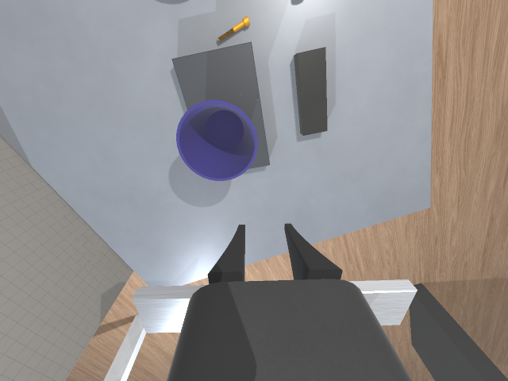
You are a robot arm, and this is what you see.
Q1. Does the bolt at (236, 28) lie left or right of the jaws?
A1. Left

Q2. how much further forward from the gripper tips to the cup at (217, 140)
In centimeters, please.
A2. 16.6 cm

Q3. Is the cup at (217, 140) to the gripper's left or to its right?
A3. Left

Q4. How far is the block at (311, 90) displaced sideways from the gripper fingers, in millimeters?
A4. 72 mm right

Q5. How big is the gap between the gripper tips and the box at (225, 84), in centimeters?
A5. 19.8 cm

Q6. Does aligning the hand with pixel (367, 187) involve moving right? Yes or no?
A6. Yes

